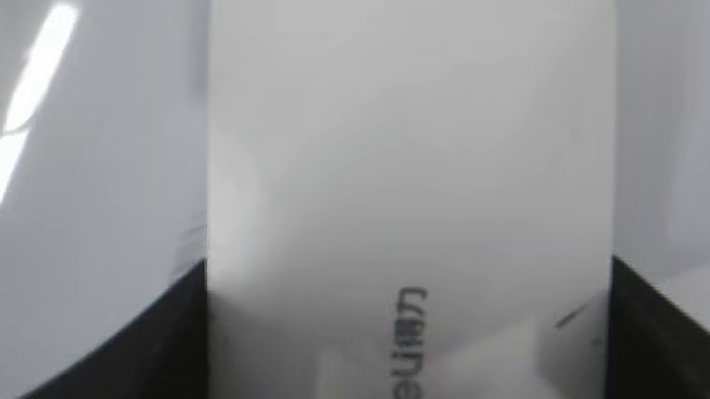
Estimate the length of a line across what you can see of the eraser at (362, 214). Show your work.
Actual span ~ 6.0 cm
Edges: (208, 213), (611, 218)
Span in the image = sqrt((611 - 208)**2 + (218 - 213)**2) = 403 px
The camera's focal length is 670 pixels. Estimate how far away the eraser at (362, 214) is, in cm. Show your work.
Depth = focal length * actual span / span in the image = 670 * 6.0 / 403 = 10.0 cm
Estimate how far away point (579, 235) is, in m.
0.101
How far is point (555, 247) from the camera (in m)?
0.101
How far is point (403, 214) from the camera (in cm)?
10.0
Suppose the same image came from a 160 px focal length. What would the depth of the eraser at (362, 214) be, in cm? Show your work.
Depth = focal length * actual span / span in the image = 160 * 6.0 / 403 = 2.4 cm
